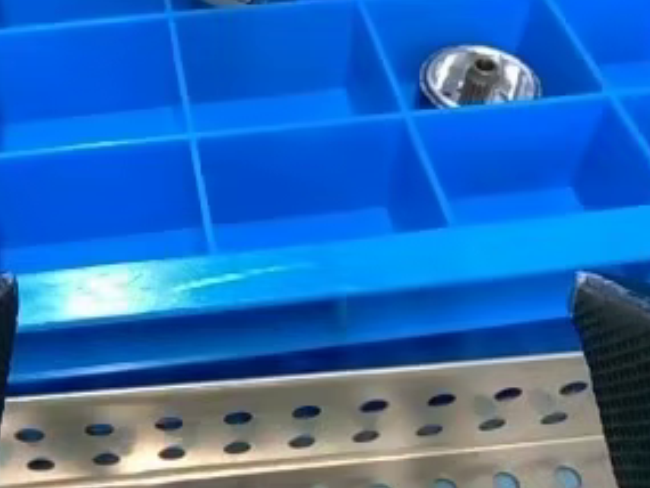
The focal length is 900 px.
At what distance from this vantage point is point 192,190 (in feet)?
0.728

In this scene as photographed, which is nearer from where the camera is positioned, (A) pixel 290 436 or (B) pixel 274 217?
(A) pixel 290 436

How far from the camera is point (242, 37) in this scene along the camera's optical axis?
10.00 inches

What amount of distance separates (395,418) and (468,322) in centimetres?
2.6

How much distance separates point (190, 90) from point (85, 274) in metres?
0.113

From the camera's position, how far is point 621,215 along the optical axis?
18.7 cm

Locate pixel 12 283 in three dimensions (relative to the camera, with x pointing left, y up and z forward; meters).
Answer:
(0.036, -0.005, 0.099)

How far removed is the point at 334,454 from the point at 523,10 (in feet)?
0.487

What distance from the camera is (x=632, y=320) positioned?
0.096m

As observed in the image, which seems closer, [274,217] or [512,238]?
[512,238]

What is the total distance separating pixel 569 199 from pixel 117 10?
0.488 ft

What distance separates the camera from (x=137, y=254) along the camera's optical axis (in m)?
0.221

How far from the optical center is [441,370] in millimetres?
182

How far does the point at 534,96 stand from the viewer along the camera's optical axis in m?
0.260

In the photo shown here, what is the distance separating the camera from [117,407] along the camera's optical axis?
16.8 centimetres

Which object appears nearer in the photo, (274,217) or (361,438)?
(361,438)

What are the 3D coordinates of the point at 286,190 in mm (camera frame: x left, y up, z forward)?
(11, 14, 232)

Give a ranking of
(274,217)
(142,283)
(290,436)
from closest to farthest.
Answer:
1. (142,283)
2. (290,436)
3. (274,217)

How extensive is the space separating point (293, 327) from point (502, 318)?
4.4 cm

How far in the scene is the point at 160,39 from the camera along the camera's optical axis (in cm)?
24.6

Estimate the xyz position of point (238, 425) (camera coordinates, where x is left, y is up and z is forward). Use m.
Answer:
(0.018, -0.037, 0.182)

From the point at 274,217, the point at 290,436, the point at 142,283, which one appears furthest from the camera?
the point at 274,217

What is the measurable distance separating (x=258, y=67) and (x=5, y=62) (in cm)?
7.3
